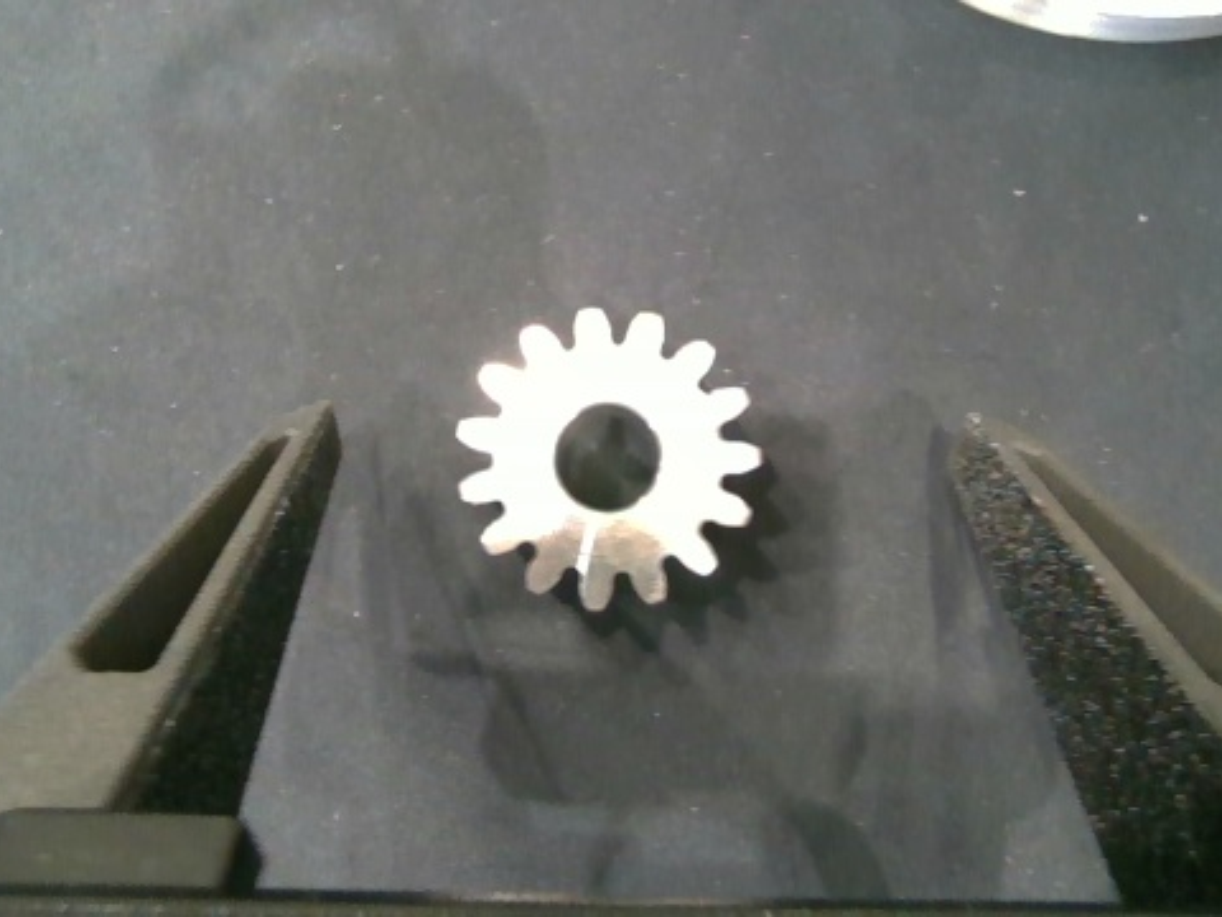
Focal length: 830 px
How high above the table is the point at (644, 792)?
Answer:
0.0 cm.
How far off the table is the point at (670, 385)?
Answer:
2.7 cm.
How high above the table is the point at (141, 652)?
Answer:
5.7 cm.
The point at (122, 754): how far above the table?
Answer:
7.3 cm.
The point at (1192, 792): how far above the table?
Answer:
6.5 cm.
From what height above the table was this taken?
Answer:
14.1 cm.
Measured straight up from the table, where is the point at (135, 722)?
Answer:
7.0 cm.
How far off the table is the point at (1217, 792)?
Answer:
6.8 cm.
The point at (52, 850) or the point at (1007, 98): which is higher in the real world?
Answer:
The point at (52, 850).
